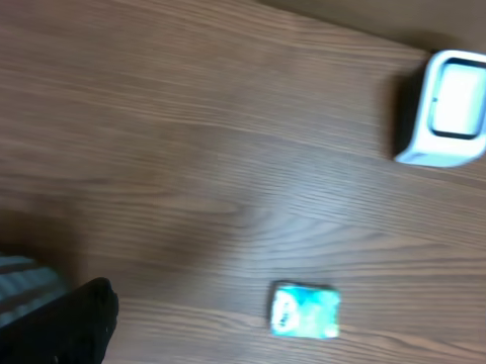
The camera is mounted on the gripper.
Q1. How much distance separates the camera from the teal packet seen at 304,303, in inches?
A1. It's 14.4 inches away.

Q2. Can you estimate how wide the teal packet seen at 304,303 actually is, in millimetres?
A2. Around 75 millimetres across.

